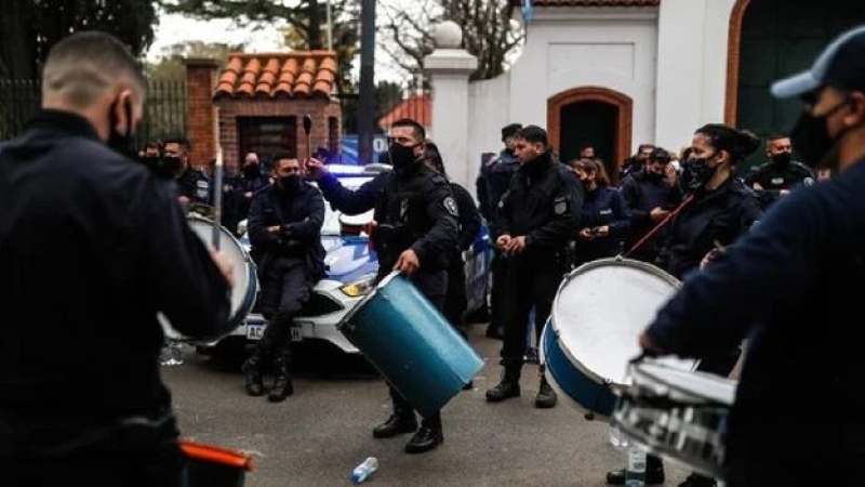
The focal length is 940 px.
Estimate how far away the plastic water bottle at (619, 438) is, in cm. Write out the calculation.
Endpoints: (609, 426), (624, 449)
True size ≈ 15.9 cm
Size in pixels = √((624 - 609)² + (449 - 426)²) = 27 px
Distance = focal length × true size / size in pixels = 940 × 15.9 / 27 = 553.6 cm
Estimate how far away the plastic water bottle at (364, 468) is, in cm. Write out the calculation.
Endpoints: (351, 482), (377, 459)
True size ≈ 19.7 cm
Size in pixels = √((377 - 351)² + (482 - 459)²) = 35 px
Distance = focal length × true size / size in pixels = 940 × 19.7 / 35 = 529.1 cm
